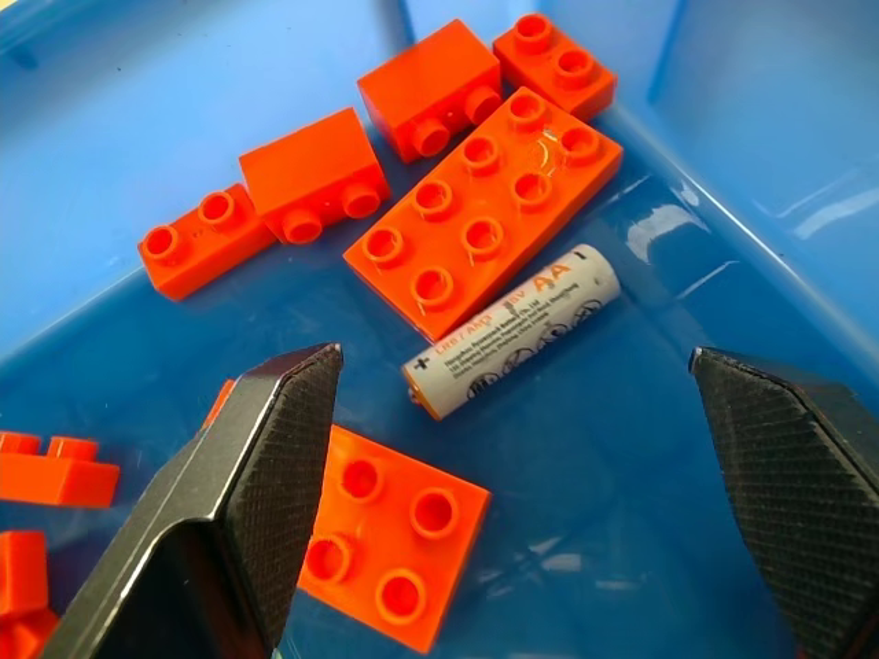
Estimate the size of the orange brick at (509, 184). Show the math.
True size ≈ 6.2 cm
Edges: (391, 302), (576, 118)
Size in pixels = √((576 - 391)² + (302 - 118)²) = 261 px
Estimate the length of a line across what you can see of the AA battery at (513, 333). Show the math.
True size ≈ 1.3 cm
Edges: (494, 305), (529, 356)
Size in pixels = √((529 - 494)² + (356 - 305)²) = 62 px
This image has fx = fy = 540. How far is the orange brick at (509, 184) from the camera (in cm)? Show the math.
Distance = focal length · true size / size in pixels = 540 · 6.2 / 261 = 12.8 cm
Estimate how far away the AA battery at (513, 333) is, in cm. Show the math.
Distance = focal length · true size / size in pixels = 540 · 1.3 / 62 = 11.3 cm
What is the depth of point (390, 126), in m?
0.132
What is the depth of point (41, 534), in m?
0.114
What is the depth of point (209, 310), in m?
0.136
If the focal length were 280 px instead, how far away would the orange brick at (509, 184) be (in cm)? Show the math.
Distance = focal length · true size / size in pixels = 280 · 6.2 / 261 = 6.7 cm
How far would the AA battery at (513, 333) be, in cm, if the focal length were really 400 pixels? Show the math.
Distance = focal length · true size / size in pixels = 400 · 1.3 / 62 = 8.4 cm
